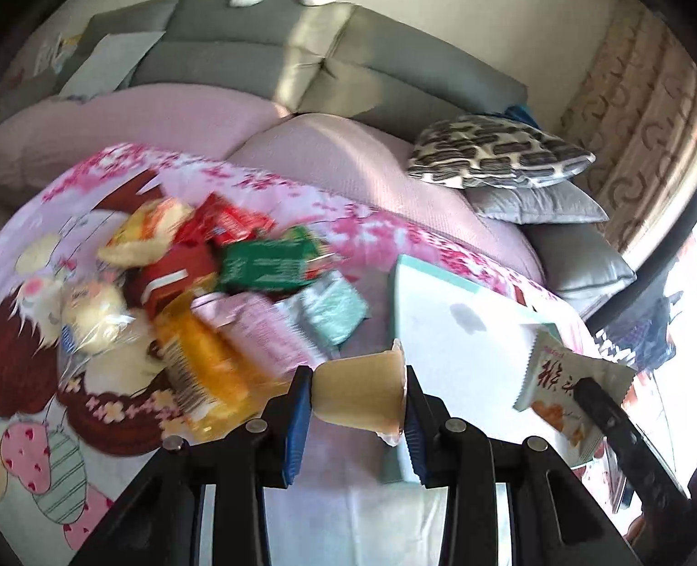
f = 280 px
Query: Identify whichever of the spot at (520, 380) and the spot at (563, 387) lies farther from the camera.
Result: the spot at (520, 380)
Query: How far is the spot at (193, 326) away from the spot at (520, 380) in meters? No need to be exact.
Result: ~0.35 meters
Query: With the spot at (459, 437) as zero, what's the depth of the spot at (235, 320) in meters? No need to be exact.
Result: ~0.09 meters
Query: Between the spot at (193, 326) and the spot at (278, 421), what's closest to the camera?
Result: the spot at (278, 421)
